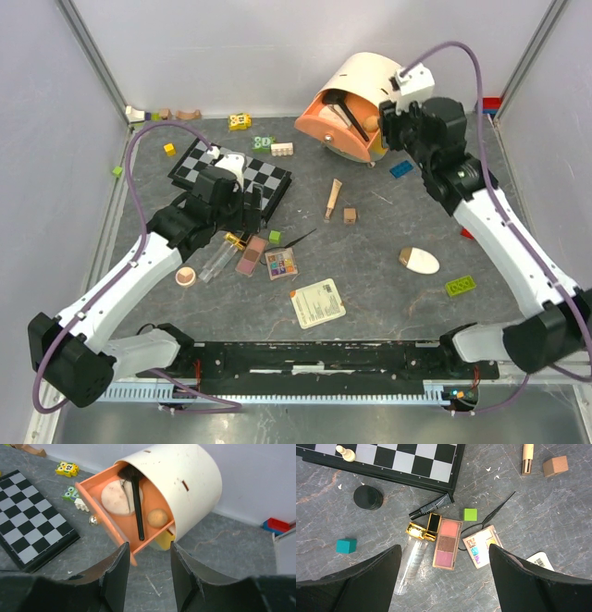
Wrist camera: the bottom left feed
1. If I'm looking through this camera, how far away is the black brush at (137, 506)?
Roughly 327 mm
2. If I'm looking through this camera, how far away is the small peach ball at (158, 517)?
Roughly 310 mm
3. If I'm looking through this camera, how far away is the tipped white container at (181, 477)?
Roughly 316 mm
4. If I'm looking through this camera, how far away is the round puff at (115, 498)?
Roughly 346 mm
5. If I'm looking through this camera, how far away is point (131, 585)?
Roughly 452 mm
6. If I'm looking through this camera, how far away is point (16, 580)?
Roughly 34 mm
